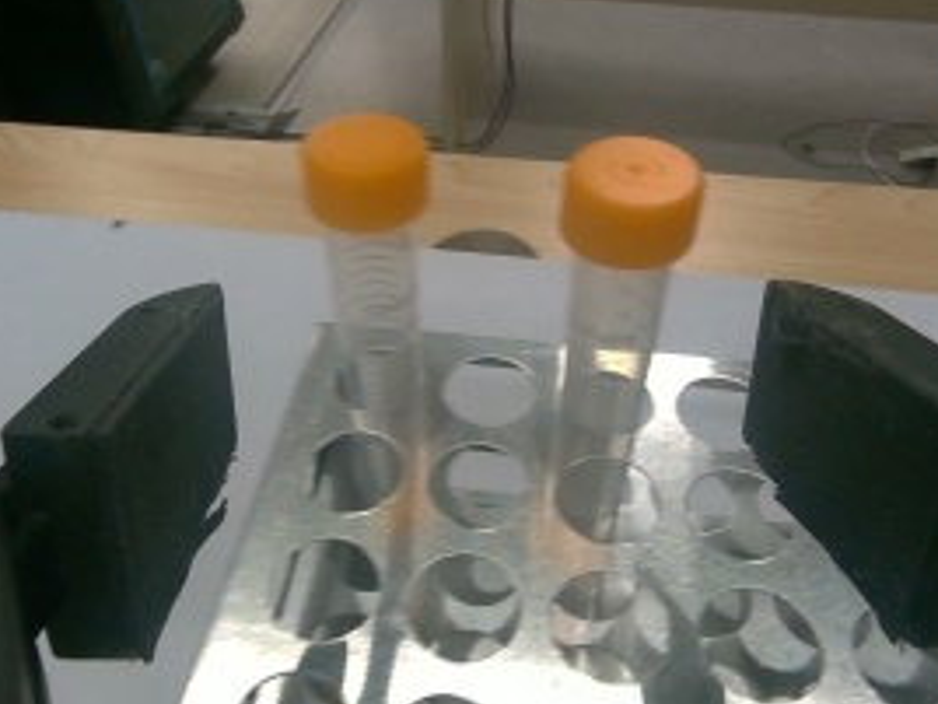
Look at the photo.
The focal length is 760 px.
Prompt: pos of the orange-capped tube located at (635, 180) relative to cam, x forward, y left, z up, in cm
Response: (11.3, -3.0, 2.4)

